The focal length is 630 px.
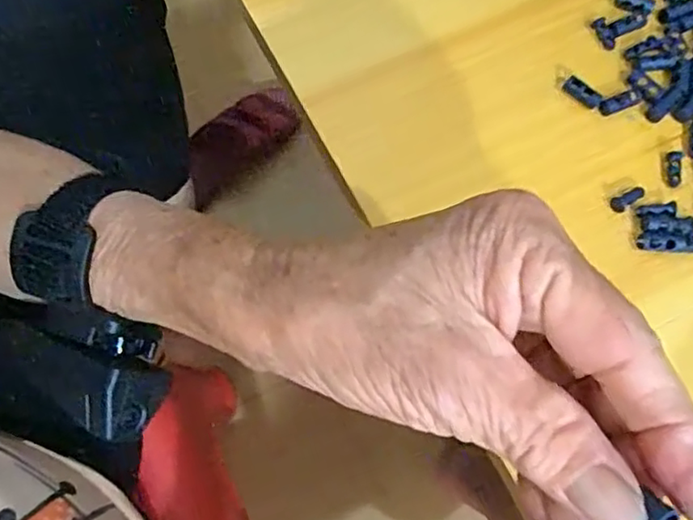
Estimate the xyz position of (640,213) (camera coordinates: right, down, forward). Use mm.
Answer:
(131, -21, 287)

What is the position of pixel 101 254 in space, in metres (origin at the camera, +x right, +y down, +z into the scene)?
(-0.084, -0.002, 0.213)

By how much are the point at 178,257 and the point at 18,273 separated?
77 mm

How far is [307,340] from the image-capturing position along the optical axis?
0.551 ft

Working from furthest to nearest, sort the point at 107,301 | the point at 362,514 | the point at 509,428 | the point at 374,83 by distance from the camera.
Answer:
the point at 362,514 → the point at 374,83 → the point at 107,301 → the point at 509,428

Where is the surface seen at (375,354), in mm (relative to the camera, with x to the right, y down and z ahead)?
(7, 24, 161)

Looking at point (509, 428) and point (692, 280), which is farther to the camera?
point (692, 280)

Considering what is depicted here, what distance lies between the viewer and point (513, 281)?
0.534 ft

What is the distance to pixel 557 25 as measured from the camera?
32.1 centimetres

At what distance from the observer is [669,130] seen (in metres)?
0.30

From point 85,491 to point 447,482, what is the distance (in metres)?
0.52

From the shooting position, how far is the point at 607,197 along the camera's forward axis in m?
0.29

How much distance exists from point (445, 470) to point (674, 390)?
60.2 centimetres

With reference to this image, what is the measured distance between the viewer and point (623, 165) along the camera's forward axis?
0.30m

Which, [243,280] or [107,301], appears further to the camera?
[107,301]

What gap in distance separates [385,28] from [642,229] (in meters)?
0.15

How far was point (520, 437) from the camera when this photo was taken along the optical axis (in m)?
0.16

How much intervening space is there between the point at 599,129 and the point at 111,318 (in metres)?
0.23

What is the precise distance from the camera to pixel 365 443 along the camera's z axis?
0.73 metres

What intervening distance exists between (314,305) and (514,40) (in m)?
0.21

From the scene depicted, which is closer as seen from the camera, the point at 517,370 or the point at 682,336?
the point at 517,370

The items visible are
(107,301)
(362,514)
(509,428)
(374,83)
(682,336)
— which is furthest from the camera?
(362,514)

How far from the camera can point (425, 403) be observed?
157 mm
